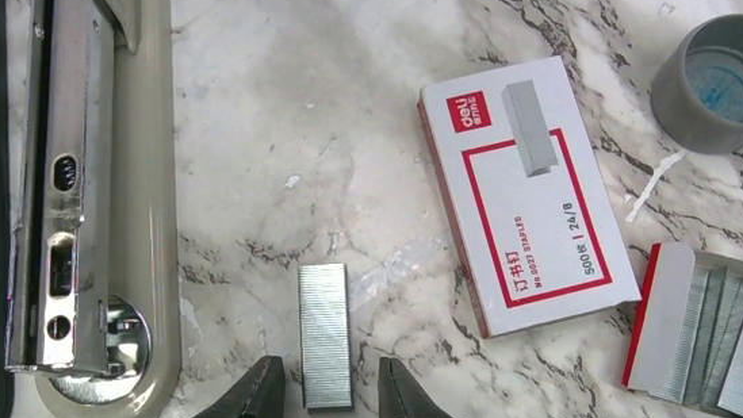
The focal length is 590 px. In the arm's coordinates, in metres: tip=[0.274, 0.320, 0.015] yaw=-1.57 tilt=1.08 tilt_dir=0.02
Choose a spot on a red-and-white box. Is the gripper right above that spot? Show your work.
Red-and-white box: at (539, 245)
Where the gripper would land: (334, 372)
Gap right in the picture ≈ 0.052 m
Gap up in the picture ≈ 0.030 m
Picture right, in the arm's axes = (cos(yaw), sin(yaw)) = (cos(-1.57), sin(-1.57)) = (0.001, -1.000)
Picture up, in the arm's axes = (-sin(yaw), cos(yaw)) = (1.000, 0.001)
Move = gap right × picture right + gap up × picture up = 0.052 × (0.001, -1.000) + 0.030 × (1.000, 0.001) = (0.030, -0.052) m
Goal = tip + move = (0.274, 0.320) + (0.030, -0.052) = (0.304, 0.268) m
Length of the move = √(0.030² + (-0.052)²) = 0.060 m
Lined up (within 0.02 m)? 0.060 ≥ 0.02, so no
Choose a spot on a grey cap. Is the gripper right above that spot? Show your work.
Grey cap: at (731, 83)
Where the gripper would land: (334, 372)
Gap right in the picture ≈ 0.108 m
Gap up in the picture ≈ 0.076 m
Picture right, in the arm's axes = (cos(yaw), sin(yaw)) = (cos(-1.57), sin(-1.57)) = (0.001, -1.000)
Picture up, in the arm's axes = (-sin(yaw), cos(yaw)) = (1.000, 0.001)
Move = gap right × picture right + gap up × picture up = 0.108 × (0.001, -1.000) + 0.076 × (1.000, 0.001) = (0.076, -0.108) m
Goal = tip + move = (0.274, 0.320) + (0.076, -0.108) = (0.350, 0.212) m
Length of the move = √(0.076² + (-0.108)²) = 0.132 m
Lined up (within 0.02 m)? 0.132 ≥ 0.02, so no
